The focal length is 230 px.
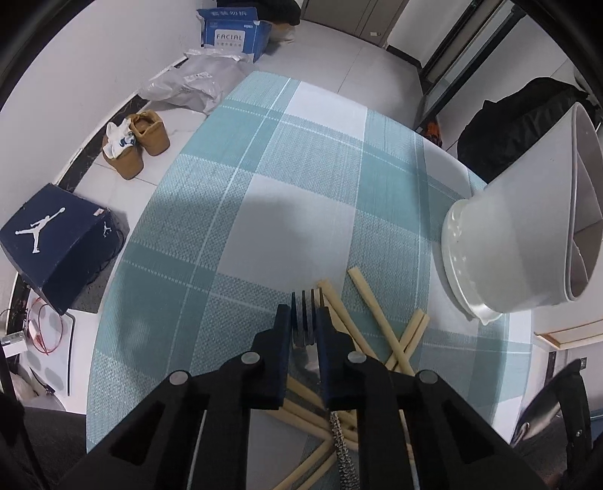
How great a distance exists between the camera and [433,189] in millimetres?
191

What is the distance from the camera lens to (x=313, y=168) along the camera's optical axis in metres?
0.161

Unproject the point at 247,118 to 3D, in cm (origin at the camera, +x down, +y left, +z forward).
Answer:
(-11.4, 4.3, 16.3)

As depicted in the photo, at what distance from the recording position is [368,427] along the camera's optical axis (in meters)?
0.047

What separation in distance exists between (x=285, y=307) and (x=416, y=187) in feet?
0.521

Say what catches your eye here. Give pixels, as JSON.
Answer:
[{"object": "navy shoebox", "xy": [56, 245]}, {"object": "blue tissue carton", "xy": [231, 32]}]

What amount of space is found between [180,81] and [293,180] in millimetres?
749

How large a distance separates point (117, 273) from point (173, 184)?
0.067 metres

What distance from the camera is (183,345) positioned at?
0.108 m

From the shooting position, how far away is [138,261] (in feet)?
0.371

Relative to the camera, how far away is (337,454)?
10.4 cm

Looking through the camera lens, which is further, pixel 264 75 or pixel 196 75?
pixel 196 75

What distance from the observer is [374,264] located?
0.495 feet

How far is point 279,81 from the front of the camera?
0.187 m

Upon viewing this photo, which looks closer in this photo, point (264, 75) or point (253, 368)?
point (253, 368)

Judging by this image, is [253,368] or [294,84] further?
[294,84]

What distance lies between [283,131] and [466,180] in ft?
0.716

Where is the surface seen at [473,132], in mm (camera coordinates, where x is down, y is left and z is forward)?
(-347, -483, 442)
